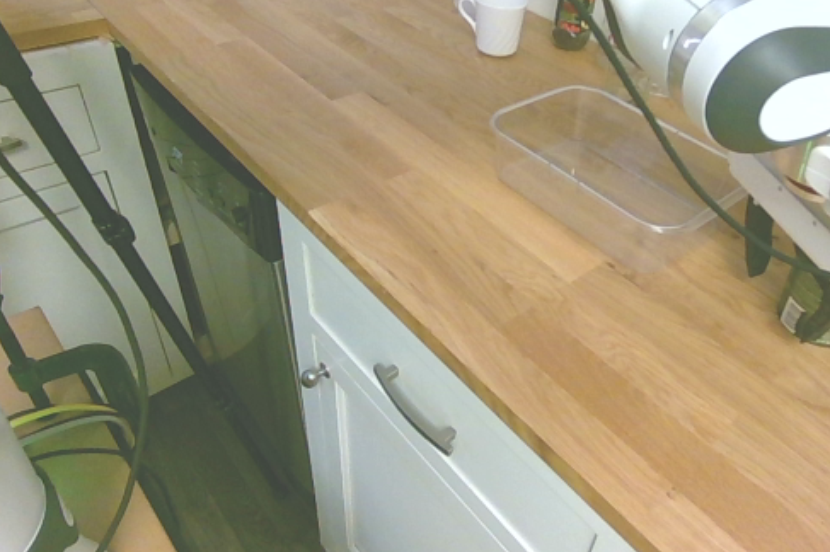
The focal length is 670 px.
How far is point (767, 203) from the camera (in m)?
0.566
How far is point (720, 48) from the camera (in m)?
0.380
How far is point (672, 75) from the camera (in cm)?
42.0
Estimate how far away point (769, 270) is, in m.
0.641
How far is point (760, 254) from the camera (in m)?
0.622
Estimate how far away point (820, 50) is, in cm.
36.5
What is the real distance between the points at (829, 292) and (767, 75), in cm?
23.9
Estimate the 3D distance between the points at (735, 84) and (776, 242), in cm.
28.9
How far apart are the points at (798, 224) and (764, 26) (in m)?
0.217
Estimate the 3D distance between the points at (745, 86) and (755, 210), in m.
0.256
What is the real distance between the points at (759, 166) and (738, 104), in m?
0.205
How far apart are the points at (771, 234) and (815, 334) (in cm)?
9.7
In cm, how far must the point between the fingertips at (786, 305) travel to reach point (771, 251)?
5.2
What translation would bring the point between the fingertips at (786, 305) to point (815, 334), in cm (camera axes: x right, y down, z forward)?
0.2, 1.7, -5.3
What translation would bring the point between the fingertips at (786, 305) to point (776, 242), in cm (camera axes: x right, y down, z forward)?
-0.8, -5.8, 0.4
